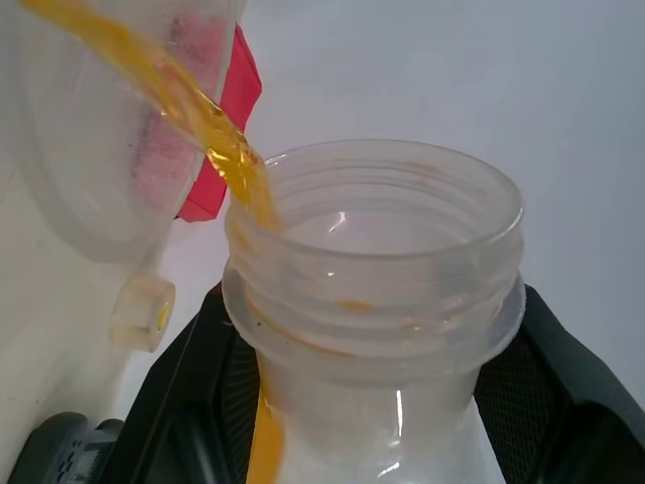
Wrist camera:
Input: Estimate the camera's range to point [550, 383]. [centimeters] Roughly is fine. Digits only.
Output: 6
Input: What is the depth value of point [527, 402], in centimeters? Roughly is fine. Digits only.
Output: 7
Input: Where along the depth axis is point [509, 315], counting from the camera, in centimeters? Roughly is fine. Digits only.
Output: 7
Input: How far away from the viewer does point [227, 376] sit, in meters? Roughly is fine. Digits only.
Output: 0.06
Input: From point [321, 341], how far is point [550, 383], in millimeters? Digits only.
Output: 36
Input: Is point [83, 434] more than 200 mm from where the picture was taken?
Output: Yes.
